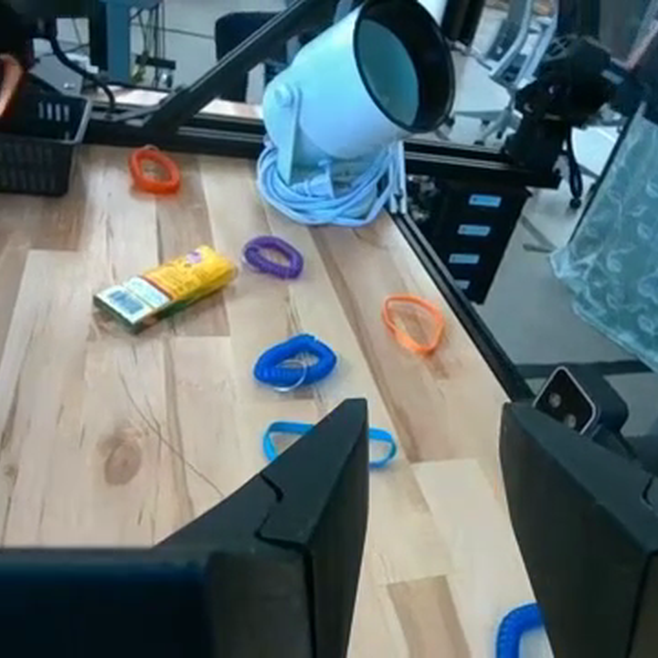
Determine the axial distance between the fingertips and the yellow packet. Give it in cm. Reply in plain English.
Looks like 30.1 cm.
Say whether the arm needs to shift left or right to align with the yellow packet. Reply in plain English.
Left.
